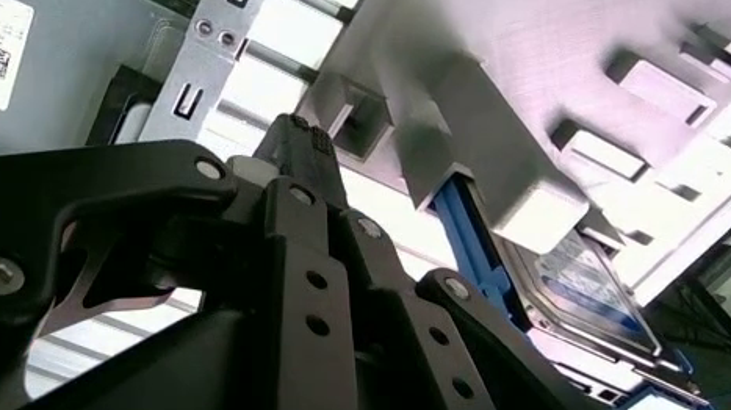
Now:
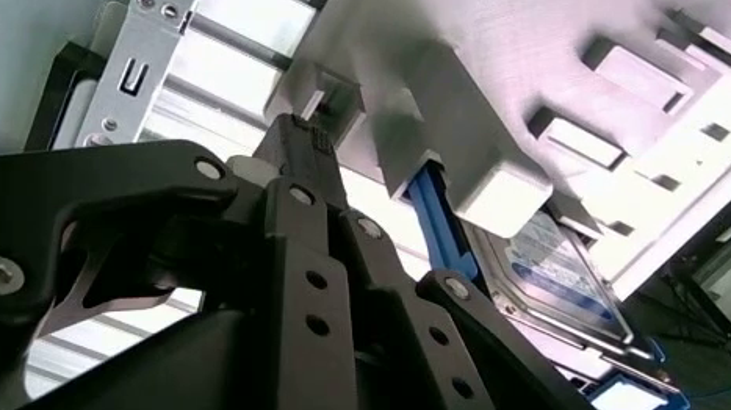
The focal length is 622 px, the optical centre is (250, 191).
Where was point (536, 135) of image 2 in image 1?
[559, 147]
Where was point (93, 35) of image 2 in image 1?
[145, 58]
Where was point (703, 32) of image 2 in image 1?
[728, 46]
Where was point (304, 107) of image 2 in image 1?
[332, 120]
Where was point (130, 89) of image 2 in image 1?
[184, 113]
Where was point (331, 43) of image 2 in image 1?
[358, 56]
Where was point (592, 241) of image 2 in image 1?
[615, 252]
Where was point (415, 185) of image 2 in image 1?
[441, 197]
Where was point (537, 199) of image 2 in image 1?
[574, 216]
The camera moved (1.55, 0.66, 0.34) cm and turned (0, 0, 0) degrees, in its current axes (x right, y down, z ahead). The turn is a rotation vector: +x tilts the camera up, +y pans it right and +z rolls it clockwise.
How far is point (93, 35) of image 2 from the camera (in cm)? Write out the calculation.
Match in image 1: (145, 58)
Lens distortion: small
Corrected for the turn = (145, 58) rotated by (0, 0, 0) degrees = (145, 58)
Disparity in x = 145 - 93 = 52 px
Pixels from centre = 145 - 250 = -105 px
Depth = (focal length * move right - pixels from centre * move ahead) / disparity = (622 * 1.55 - (-105) * 0.34) / 52 = (964.1 - (-35.7)) / 52 = 999.8 / 52 = 19.2 cm
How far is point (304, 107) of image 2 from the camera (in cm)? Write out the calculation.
Match in image 1: (332, 120)
Lens distortion: small
Corrected for the turn = (332, 120) rotated by (0, 0, 0) degrees = (332, 120)
Disparity in x = 332 - 304 = 28 px
Pixels from centre = 332 - 250 = 82 px
Depth = (focal length * move right - pixels from centre * move ahead) / disparity = (622 * 1.55 - 82 * 0.34) / 28 = (964.1 - 27.88) / 28 = 936.22 / 28 = 33.4 cm
